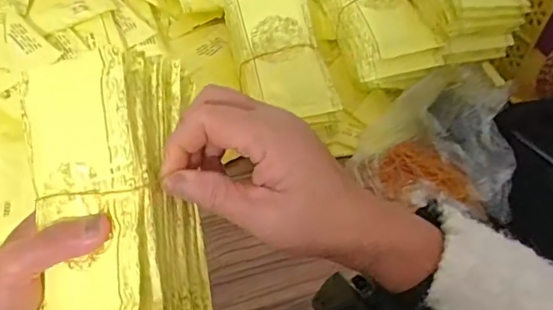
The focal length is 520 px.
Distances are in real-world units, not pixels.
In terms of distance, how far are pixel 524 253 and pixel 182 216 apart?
20.7cm

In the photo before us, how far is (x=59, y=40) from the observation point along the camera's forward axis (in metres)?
0.560

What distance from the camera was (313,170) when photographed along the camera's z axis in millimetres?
281

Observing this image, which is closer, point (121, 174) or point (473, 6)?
point (121, 174)

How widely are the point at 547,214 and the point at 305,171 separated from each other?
34.5 cm

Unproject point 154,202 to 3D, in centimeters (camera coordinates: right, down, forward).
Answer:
(-7.0, 2.7, 28.7)

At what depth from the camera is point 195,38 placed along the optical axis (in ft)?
2.069

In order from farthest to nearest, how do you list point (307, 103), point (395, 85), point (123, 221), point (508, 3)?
point (395, 85)
point (508, 3)
point (307, 103)
point (123, 221)

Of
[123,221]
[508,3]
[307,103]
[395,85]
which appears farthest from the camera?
[395,85]

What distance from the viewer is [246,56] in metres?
0.535

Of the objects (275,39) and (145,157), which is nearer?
(145,157)

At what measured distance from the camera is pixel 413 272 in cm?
29.0

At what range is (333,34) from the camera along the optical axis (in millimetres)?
655

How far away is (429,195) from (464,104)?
10.1cm

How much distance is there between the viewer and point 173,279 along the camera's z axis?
0.298m

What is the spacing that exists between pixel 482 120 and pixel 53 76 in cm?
38.4

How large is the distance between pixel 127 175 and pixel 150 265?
51mm

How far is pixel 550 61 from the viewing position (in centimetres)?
63.0

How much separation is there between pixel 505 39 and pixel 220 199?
0.443 metres

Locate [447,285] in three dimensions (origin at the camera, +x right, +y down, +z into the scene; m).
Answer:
(0.091, 0.070, 0.284)

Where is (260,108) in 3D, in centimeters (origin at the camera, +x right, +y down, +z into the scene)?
(-1.0, -2.7, 29.8)

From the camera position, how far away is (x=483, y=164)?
1.636 ft
